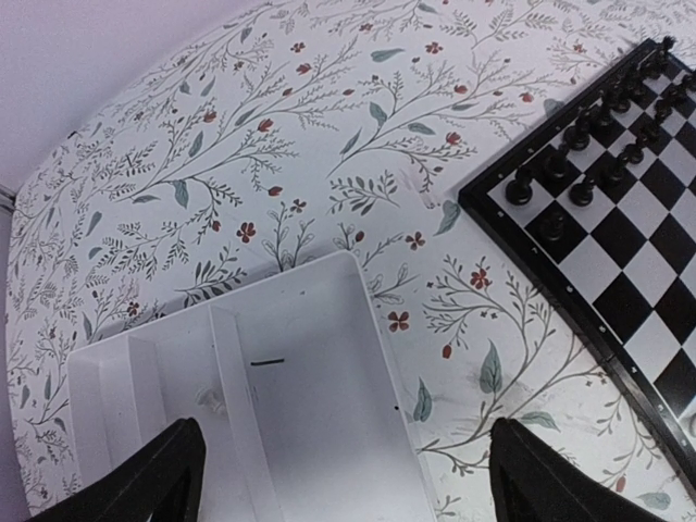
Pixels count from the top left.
Measured from the camera, pixel x=160, y=84 is 399 millimeters away.
The distance from pixel x=529, y=485 to pixel x=420, y=401 is 142 millimeters.
Pixel x=160, y=84 lies at a distance from pixel x=230, y=243 of about 280 millimeters.
The depth of pixel x=230, y=243 minus the depth of pixel x=420, y=401 comes out to 74 millimeters.
